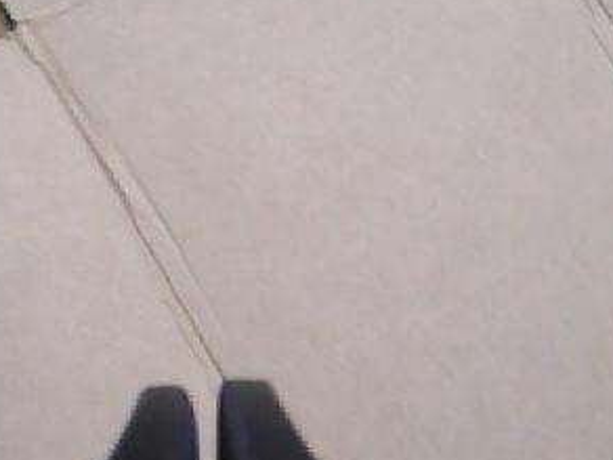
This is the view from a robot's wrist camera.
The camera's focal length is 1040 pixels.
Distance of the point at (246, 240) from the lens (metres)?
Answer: Around 0.338 m.
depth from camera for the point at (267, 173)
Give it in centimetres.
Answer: It's 34.2 cm away.
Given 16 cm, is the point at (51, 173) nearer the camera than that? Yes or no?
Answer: no
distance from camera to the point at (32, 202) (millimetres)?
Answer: About 325 mm from the camera.
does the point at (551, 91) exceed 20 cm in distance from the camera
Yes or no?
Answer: yes
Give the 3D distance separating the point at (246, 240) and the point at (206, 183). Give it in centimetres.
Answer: About 2.3 cm.
